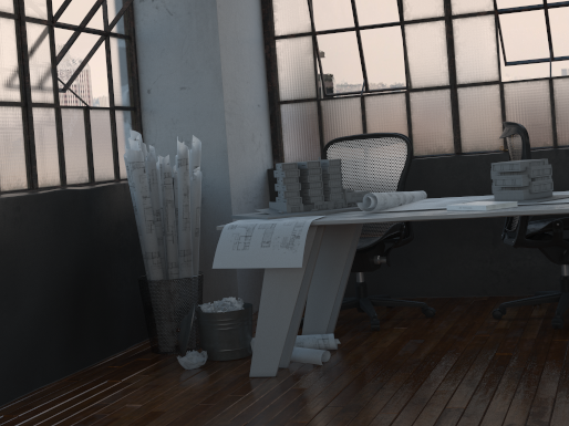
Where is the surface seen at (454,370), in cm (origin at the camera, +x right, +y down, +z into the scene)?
(74, 68, 434)

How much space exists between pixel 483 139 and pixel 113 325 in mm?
2687

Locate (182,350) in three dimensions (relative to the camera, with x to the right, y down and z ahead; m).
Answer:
(-0.51, 0.68, 4.90)

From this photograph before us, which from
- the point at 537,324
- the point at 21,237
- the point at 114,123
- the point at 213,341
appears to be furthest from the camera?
the point at 114,123

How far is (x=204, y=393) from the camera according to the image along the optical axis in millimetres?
4249

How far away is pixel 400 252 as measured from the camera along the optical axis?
643cm

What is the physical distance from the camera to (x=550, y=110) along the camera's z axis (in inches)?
244

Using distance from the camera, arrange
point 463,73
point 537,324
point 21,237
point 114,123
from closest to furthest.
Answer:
point 21,237 < point 537,324 < point 114,123 < point 463,73

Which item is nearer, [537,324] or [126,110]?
[537,324]

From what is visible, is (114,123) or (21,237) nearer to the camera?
(21,237)

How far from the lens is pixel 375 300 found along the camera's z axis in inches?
225

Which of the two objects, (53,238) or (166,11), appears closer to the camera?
(53,238)

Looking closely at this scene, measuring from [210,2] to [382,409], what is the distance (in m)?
3.11

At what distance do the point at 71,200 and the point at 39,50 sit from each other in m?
0.88

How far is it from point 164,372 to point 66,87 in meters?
1.87

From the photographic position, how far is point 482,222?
20.5 feet

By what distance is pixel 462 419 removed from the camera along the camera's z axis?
3.57 meters

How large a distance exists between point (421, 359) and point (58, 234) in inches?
72.4

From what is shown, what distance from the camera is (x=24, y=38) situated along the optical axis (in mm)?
4985

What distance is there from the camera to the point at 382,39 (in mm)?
6545

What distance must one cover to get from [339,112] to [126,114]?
148cm

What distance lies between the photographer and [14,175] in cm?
491

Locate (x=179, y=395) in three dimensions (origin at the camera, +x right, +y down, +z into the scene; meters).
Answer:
(-0.45, 0.78, 4.24)
